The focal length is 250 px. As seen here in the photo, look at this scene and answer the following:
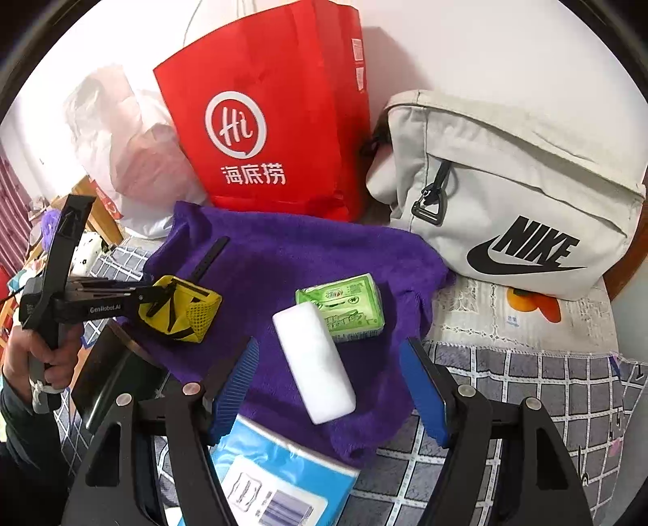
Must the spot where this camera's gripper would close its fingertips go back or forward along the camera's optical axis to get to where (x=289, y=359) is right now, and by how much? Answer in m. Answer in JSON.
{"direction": "forward", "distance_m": 0.026}

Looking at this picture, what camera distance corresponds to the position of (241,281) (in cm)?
28.1

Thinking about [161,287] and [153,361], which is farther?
[161,287]

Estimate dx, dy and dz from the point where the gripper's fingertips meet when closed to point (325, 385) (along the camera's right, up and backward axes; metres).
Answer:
(-0.004, -0.033, -0.017)

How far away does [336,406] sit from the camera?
0.142 m

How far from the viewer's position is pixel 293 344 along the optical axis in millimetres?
157

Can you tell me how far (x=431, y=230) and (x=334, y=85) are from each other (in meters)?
0.164

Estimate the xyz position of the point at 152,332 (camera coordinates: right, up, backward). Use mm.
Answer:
(-201, -66, -227)

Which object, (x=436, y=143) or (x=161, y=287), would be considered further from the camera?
(x=161, y=287)

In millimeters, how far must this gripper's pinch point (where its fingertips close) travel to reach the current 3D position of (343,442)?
70

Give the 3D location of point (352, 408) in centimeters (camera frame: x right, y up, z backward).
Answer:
(1.5, -8.5, -14.2)

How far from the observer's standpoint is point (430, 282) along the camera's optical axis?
8.12 inches

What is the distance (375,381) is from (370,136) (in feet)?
0.887

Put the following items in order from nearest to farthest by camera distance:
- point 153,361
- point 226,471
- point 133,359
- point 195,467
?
point 195,467, point 226,471, point 133,359, point 153,361

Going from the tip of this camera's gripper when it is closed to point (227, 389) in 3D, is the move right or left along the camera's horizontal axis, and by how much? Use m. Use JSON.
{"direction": "left", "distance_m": 0.035}

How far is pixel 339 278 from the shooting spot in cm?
26.1

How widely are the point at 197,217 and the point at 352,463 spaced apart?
36.0cm

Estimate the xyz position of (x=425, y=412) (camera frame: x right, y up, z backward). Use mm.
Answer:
(33, -47, -71)

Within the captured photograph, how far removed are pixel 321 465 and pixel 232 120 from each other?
309 mm

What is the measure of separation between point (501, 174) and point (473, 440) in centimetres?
20.2

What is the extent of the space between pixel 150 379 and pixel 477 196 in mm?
365

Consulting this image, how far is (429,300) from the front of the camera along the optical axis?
0.201 meters

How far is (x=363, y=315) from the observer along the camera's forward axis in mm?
205

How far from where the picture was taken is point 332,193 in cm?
25.7

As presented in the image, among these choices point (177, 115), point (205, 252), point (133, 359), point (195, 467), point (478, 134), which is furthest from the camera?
point (205, 252)

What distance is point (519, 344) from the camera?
0.189 m

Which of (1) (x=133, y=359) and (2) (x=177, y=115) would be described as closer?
(1) (x=133, y=359)
